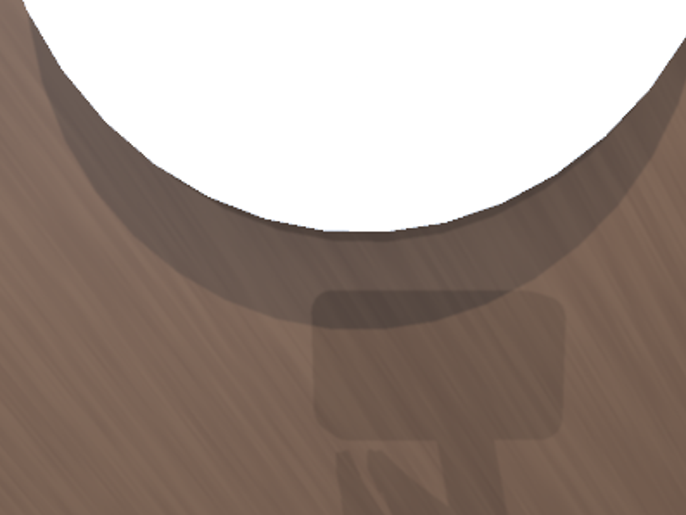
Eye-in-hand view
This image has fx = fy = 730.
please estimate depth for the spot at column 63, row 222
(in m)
Roughly 0.241m

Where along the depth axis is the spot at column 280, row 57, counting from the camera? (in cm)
Roughly 23.7cm

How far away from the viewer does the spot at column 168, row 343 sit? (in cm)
Roughly 25.2cm

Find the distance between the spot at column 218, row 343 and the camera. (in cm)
Roughly 25.5cm

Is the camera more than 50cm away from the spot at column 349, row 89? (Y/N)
N

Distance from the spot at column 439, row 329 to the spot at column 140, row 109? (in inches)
Roughly 5.0in

